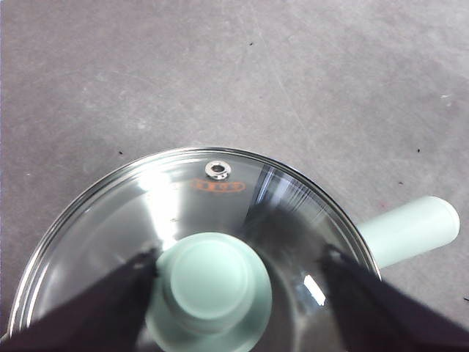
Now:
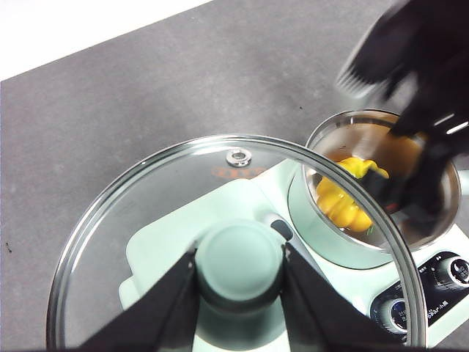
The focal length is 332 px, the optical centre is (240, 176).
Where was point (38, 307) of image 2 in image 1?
out of view
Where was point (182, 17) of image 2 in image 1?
out of view
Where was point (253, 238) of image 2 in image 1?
moved
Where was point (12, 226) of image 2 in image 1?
out of view
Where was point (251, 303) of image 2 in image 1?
moved
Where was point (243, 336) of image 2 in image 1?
moved
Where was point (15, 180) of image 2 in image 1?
out of view
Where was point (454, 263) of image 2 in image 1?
out of view
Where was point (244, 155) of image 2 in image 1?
moved
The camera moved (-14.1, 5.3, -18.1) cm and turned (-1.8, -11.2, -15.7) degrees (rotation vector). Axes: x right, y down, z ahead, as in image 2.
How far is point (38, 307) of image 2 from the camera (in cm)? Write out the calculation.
In image 1: out of view, so can't triangulate
Estimated depth: about 39.2 cm
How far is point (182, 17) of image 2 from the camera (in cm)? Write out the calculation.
In image 1: out of view, so can't triangulate
Estimated depth: about 61.4 cm
